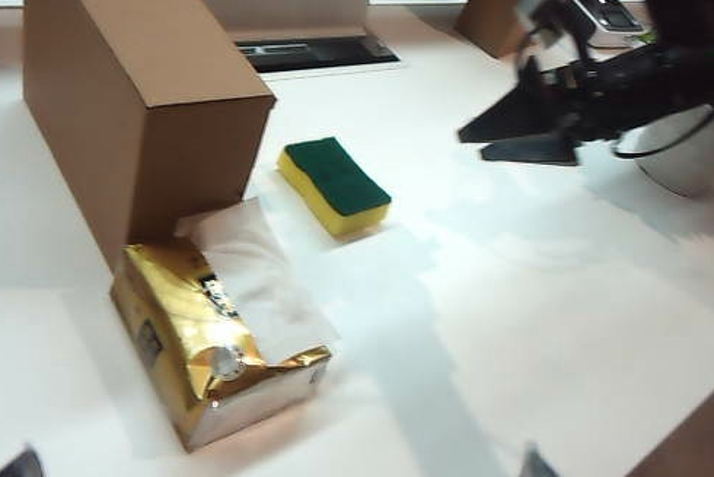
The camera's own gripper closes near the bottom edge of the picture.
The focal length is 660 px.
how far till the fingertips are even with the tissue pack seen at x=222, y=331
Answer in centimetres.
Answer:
27.0cm
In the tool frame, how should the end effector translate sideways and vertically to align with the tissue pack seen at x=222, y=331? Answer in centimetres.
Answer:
left 7.2cm, down 19.6cm
